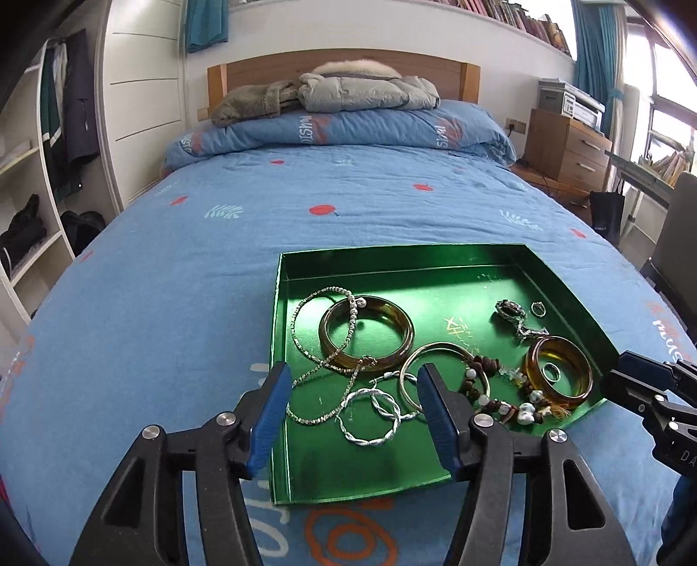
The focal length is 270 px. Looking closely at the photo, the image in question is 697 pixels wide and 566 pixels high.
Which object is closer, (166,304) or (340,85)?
(166,304)

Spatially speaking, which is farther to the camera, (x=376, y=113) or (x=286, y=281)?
(x=376, y=113)

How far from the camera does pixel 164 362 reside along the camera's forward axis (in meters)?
0.19

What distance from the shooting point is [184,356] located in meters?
0.20

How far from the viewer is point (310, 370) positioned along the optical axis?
7.69 inches

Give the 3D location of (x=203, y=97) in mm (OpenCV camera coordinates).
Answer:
(-932, -1234, 1115)

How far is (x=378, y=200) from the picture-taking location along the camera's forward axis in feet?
1.50

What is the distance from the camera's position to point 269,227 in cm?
37.2

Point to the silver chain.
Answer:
[325,344]

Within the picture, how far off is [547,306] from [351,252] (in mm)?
232

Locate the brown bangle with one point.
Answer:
(366, 333)

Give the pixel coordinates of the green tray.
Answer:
(436, 257)

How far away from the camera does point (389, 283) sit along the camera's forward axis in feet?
0.90

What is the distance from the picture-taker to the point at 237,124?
84.6 cm

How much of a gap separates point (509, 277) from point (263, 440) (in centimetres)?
31.5

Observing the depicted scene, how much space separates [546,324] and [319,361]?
233 millimetres

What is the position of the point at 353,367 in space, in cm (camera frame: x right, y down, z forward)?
(0.0, 5.1, 19.0)

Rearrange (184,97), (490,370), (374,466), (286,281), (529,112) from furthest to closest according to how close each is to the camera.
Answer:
1. (529,112)
2. (184,97)
3. (286,281)
4. (490,370)
5. (374,466)

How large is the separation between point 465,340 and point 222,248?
31.5 centimetres

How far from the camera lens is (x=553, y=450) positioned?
0.177ft
